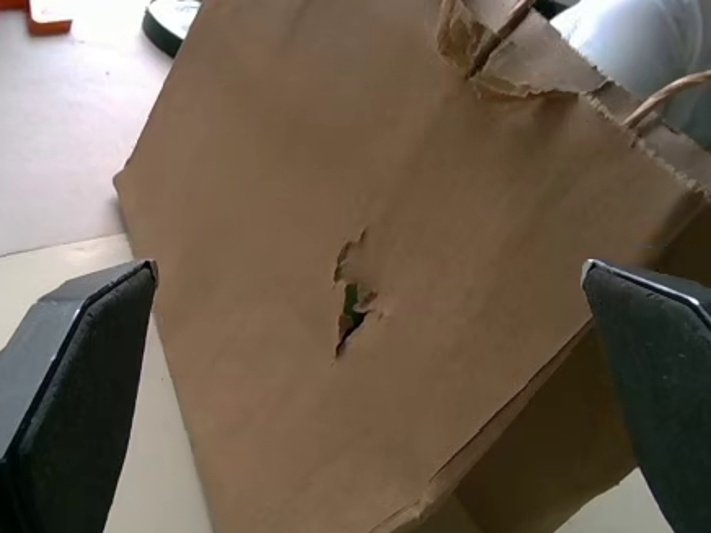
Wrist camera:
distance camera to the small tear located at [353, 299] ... 167 mm
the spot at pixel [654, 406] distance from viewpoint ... 87 mm
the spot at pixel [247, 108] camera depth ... 213 mm
